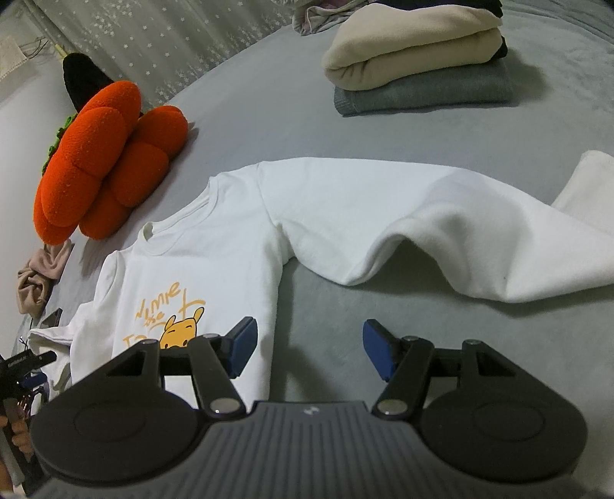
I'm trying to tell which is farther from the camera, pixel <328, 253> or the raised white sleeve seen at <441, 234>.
Pixel <328, 253>.
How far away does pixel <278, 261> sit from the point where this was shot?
That's 20.9 centimetres.
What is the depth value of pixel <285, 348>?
Estimated at 18.1 centimetres.
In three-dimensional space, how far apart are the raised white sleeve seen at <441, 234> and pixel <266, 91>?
Just about 49.0 centimetres.
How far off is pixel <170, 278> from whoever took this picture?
I'd estimate 27.8 centimetres.
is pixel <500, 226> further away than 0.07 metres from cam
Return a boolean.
True
